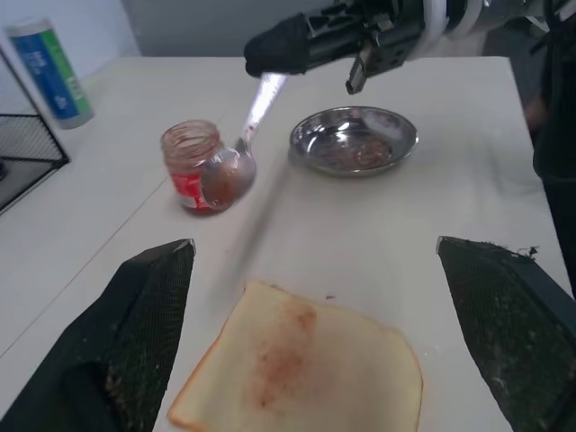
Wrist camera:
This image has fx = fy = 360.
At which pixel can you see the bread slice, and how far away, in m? <302, 370>, 0.237 m
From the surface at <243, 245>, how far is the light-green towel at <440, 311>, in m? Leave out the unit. Not found.
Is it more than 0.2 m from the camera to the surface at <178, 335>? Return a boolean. False
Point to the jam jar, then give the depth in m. <190, 166>, 0.341 m
